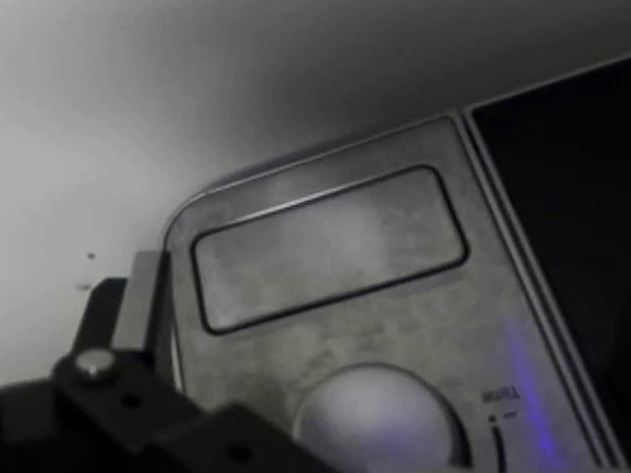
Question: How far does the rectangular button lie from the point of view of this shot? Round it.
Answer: approximately 18 cm

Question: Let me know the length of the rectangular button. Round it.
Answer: approximately 6 cm

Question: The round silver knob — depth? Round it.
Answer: approximately 15 cm

